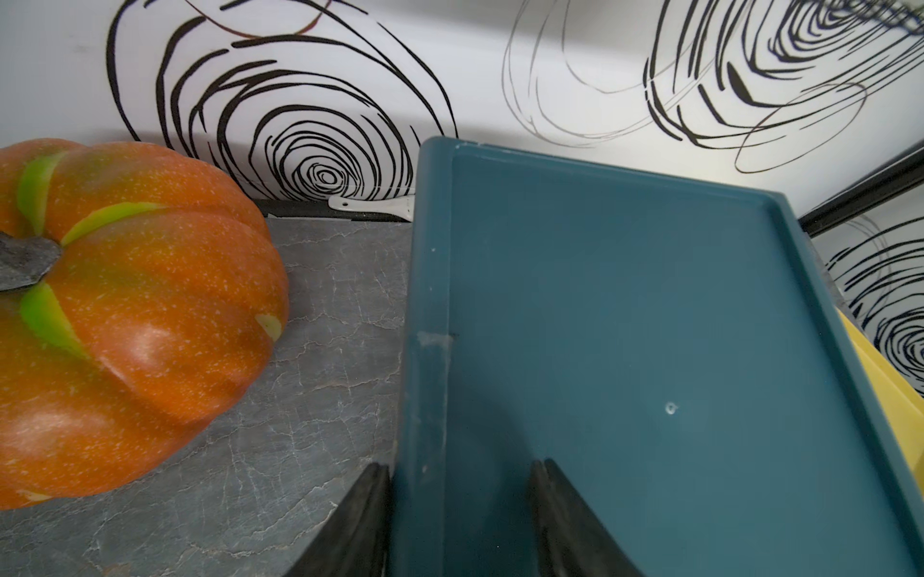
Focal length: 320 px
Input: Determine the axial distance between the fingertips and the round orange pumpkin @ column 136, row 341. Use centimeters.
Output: 8.0 cm.
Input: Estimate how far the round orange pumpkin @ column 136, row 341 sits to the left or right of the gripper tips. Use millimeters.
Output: Left 172 mm.
